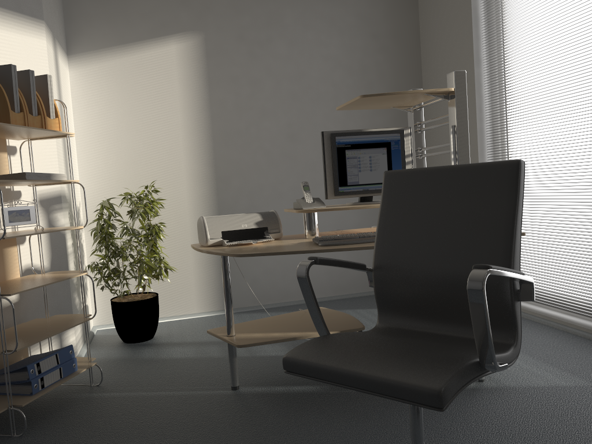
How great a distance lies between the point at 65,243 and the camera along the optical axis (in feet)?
10.6

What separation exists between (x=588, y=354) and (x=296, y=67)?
9.97 feet

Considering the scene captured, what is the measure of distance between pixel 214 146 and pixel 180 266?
1.03m

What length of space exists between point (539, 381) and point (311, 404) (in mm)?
1106

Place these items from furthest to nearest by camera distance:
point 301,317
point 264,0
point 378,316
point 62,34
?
point 264,0
point 62,34
point 301,317
point 378,316

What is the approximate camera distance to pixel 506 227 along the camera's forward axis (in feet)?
5.04

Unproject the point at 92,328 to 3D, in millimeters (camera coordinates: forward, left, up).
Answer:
(3986, 1580, -829)

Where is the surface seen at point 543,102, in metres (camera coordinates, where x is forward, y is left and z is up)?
(3.51, -1.69, 0.82)

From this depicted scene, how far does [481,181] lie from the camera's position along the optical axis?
162 cm

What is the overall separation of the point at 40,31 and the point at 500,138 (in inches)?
129

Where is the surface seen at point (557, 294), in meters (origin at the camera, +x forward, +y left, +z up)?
(3.39, -1.73, -0.48)

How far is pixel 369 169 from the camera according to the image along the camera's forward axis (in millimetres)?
2865

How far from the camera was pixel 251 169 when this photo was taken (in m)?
4.33

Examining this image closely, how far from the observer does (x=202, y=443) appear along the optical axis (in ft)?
6.84

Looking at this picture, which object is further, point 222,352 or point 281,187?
point 281,187

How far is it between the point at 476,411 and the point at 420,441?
0.79m

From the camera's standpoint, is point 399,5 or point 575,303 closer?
point 575,303

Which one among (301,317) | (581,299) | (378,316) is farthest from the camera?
(581,299)

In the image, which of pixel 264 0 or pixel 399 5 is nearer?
pixel 264 0

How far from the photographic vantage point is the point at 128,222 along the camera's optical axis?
4.10 metres

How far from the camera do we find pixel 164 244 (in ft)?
13.7

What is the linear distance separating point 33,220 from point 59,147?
3.00 feet

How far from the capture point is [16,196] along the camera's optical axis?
286 centimetres
